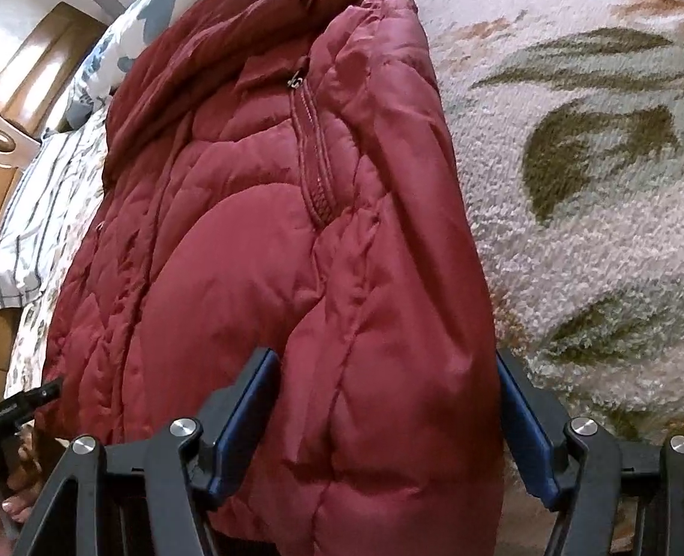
which nearer the surface at (528,221) vs the jacket near (264,206): The surface at (528,221)
